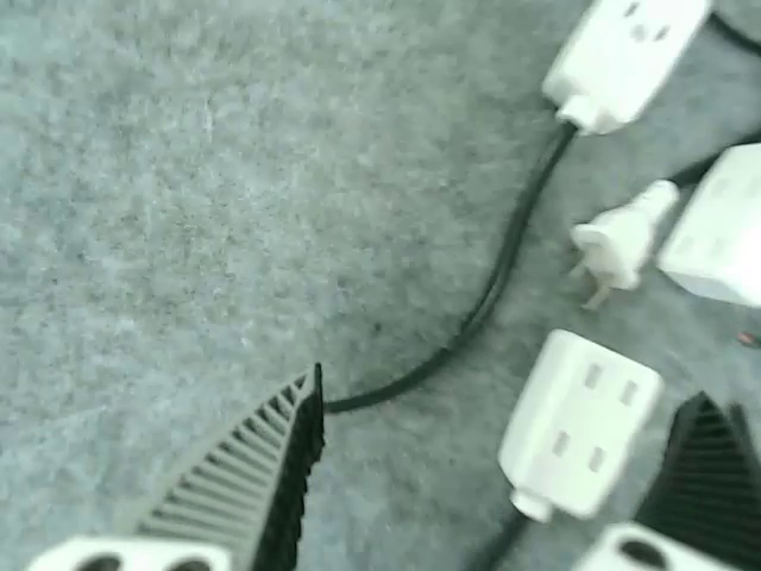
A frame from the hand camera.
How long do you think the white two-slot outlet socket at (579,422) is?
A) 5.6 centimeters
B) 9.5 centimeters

A

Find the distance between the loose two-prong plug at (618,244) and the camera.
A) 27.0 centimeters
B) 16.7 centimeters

B

